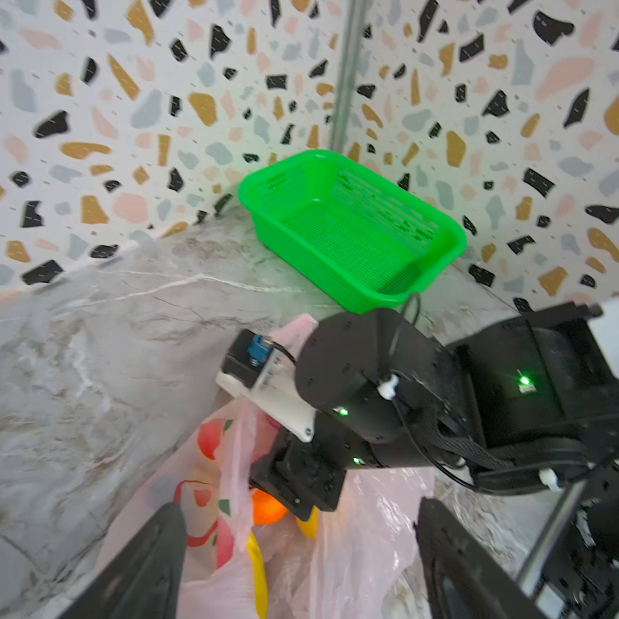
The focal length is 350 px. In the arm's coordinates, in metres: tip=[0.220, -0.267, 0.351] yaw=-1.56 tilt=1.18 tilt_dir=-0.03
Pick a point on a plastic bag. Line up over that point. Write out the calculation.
Plastic bag: at (327, 576)
Going straight down, the gripper lands at: (267, 614)
Error right in the picture ≈ 0.047 m
Error up in the picture ≈ 0.017 m
Picture right, in the arm's axes = (cos(yaw), sin(yaw)) = (cos(-1.56), sin(-1.56)) = (0.011, -1.000)
Picture up, in the arm's axes = (-sin(yaw), cos(yaw)) = (1.000, 0.011)
Move = error right × picture right + error up × picture up = 0.047 × (0.011, -1.000) + 0.017 × (1.000, 0.011) = (0.018, -0.047) m
Goal = tip + move = (0.220, -0.267) + (0.018, -0.047) = (0.238, -0.314) m
Length of the move = √(0.018² + (-0.047)²) = 0.050 m
Already lined up (within 0.02 m)? 0.050 ≥ 0.02, so no
